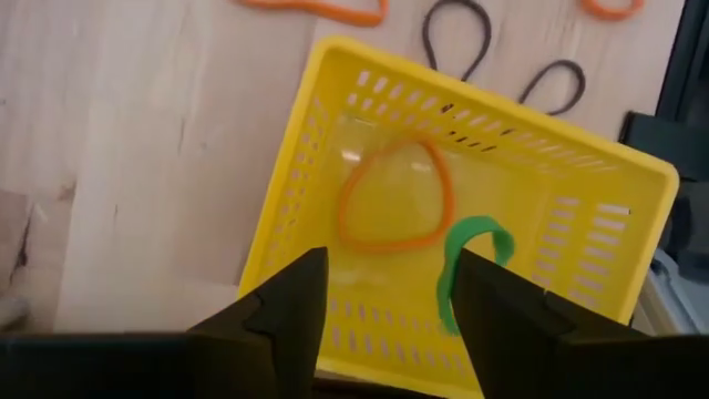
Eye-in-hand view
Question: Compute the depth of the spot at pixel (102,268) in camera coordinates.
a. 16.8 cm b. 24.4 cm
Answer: a

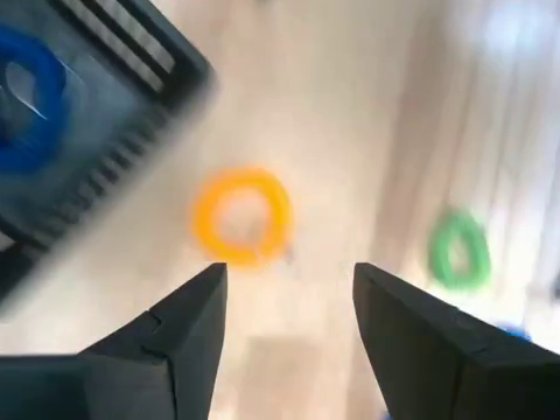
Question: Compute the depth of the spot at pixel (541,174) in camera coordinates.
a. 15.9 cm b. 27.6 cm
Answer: b

